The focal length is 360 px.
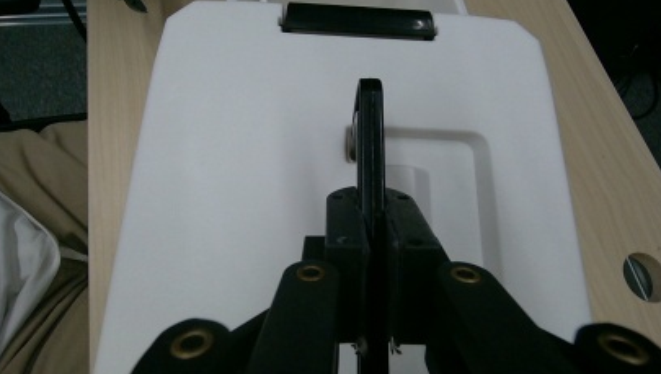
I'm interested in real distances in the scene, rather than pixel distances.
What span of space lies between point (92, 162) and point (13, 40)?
3.657 feet

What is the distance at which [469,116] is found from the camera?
147mm

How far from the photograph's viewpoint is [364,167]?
0.322 feet

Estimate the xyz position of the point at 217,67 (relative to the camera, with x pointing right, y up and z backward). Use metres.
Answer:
(-0.046, 0.049, -0.146)

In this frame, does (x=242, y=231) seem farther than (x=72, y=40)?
No

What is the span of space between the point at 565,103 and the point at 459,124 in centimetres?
37.0

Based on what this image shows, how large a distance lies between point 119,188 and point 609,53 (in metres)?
1.66

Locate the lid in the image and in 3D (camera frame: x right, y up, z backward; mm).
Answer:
[255, 157], at (-28, 11, -131)

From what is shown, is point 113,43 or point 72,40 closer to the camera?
point 113,43

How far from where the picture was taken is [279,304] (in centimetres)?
6.2

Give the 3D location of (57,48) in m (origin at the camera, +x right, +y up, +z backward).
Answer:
(-0.828, 0.422, -1.073)

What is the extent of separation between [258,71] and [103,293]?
259 mm

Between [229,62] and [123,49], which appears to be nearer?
[229,62]

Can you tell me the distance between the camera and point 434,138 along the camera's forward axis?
0.15 meters

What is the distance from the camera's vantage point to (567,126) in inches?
16.25

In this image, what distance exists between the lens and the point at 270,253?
115mm

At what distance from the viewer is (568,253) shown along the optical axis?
123 mm

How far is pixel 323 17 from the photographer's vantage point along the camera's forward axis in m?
0.15
